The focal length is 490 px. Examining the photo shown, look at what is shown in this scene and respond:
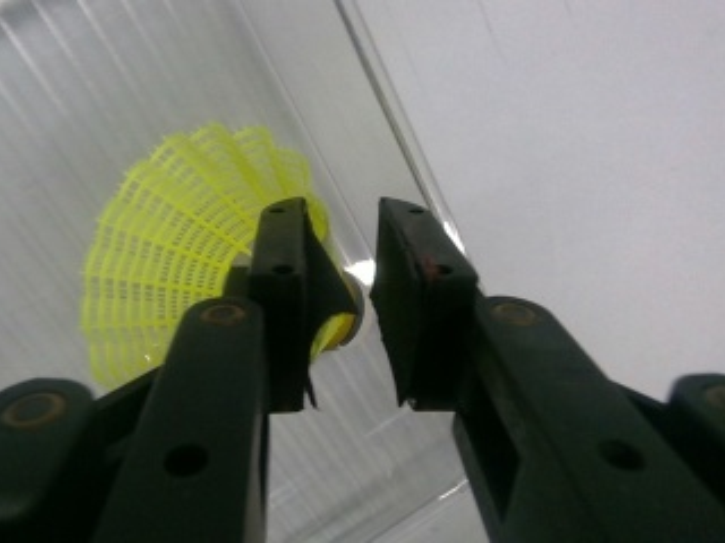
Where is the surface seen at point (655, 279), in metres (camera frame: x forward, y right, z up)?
(0.220, 0.124, -0.003)

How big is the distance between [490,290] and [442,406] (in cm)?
10.7

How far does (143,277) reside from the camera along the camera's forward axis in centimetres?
12.8

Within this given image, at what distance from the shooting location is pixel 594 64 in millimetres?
186

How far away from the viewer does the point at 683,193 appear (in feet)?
0.70

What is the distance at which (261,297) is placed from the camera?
0.08 meters

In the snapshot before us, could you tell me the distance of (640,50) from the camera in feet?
0.62

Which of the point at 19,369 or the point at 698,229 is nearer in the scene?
the point at 19,369

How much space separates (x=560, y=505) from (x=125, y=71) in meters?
0.15

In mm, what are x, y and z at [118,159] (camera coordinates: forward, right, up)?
(141, -73, 34)

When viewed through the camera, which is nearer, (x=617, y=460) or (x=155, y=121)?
(x=617, y=460)

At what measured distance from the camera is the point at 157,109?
0.14 metres

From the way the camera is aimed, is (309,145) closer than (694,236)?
Yes

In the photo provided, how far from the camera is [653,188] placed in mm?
208

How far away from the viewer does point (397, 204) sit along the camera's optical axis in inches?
4.51

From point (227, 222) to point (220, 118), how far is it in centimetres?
4.2

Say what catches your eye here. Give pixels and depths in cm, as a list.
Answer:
- bright yellow plastic shuttlecock (177, 256): 12.6 cm

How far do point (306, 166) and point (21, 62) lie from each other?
8.5 cm
